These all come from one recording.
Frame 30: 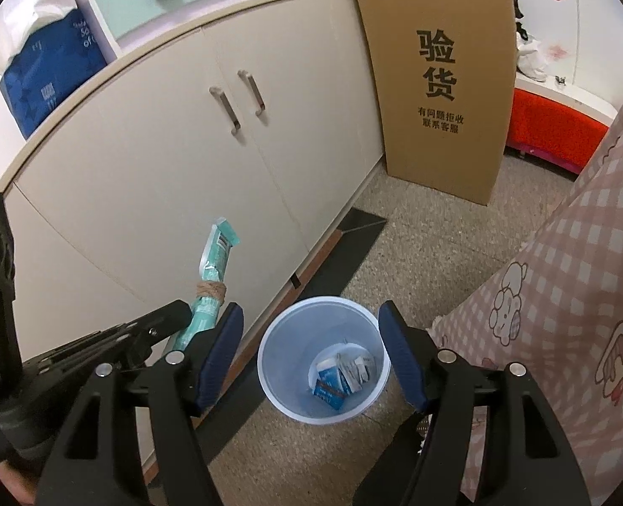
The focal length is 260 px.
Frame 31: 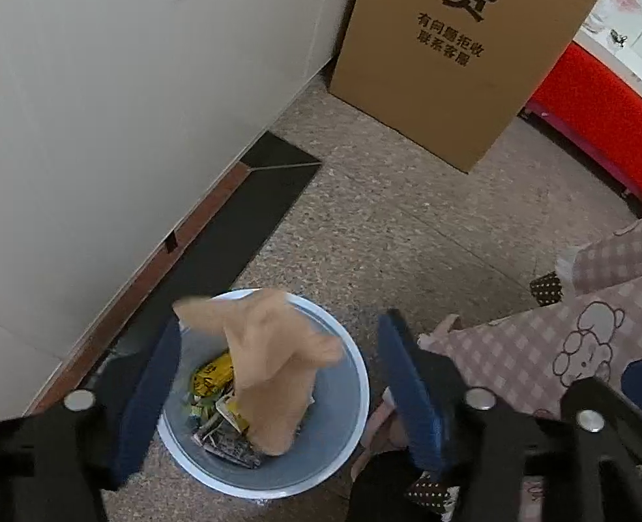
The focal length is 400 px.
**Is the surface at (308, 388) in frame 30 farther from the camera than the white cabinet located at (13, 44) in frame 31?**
Yep

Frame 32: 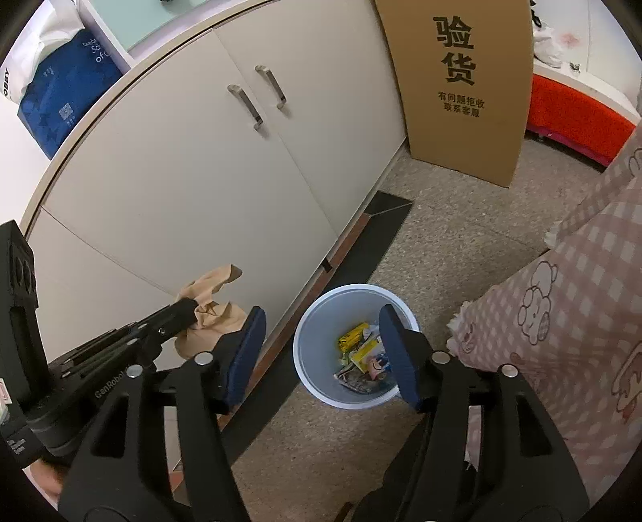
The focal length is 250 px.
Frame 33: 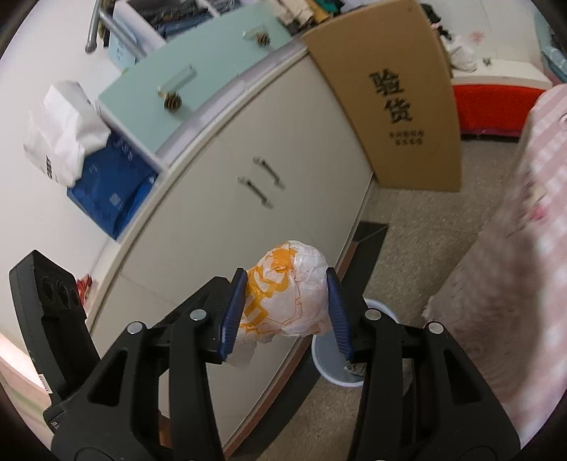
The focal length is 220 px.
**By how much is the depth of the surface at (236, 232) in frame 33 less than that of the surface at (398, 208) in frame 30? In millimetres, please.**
364 millimeters

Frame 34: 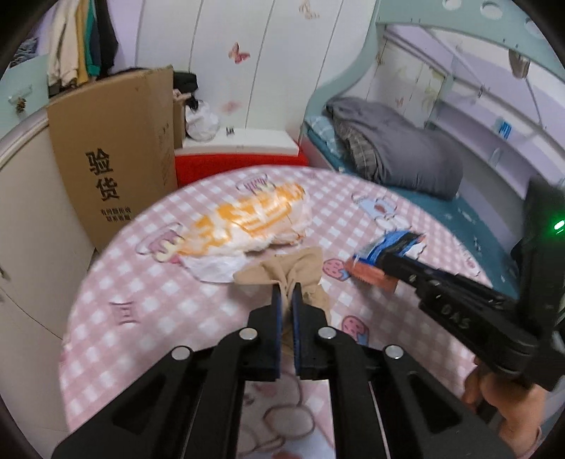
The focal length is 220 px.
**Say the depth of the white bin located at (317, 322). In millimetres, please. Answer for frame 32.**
524 millimeters

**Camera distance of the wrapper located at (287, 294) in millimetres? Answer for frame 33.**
104 millimeters

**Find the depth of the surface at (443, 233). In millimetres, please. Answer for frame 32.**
744 millimeters

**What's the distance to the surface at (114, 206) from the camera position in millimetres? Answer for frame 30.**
313 millimeters

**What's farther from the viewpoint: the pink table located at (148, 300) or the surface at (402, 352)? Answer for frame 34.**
The pink table located at (148, 300)

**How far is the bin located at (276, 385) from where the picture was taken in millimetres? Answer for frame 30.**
479 millimeters

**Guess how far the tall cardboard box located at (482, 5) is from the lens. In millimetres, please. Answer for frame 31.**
620 millimeters

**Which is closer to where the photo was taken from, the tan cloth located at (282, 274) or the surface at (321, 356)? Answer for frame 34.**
The surface at (321, 356)

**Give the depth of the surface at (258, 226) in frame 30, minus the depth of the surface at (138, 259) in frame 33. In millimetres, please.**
219 millimeters

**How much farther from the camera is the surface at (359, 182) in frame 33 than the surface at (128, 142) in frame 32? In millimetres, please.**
700 millimeters

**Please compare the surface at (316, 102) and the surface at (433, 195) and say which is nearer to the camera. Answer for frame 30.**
The surface at (316, 102)

